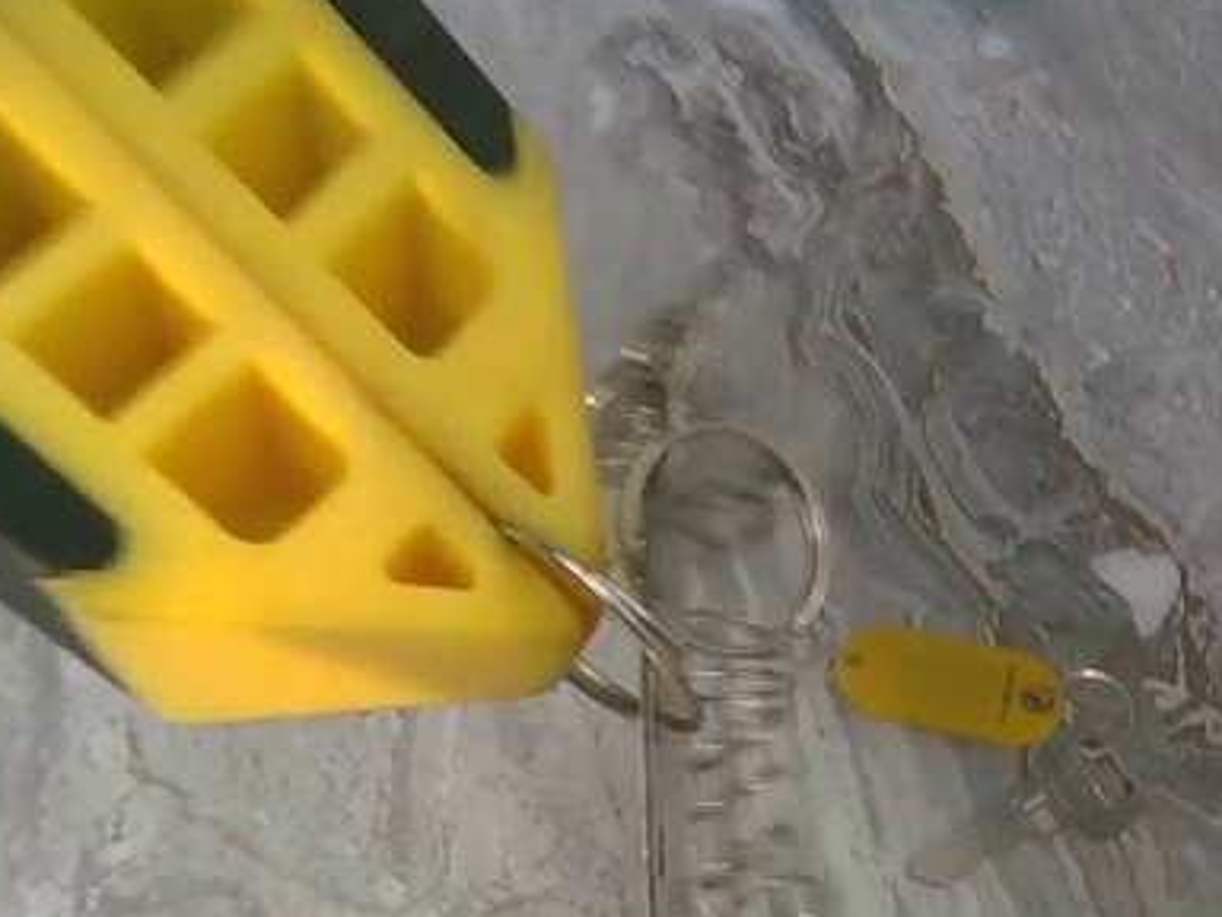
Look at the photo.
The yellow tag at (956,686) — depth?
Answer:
26.8 centimeters, roughly.
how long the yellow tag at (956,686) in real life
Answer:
It's 4.9 centimeters long.
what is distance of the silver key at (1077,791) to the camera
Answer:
Depth: 25.9 centimeters.
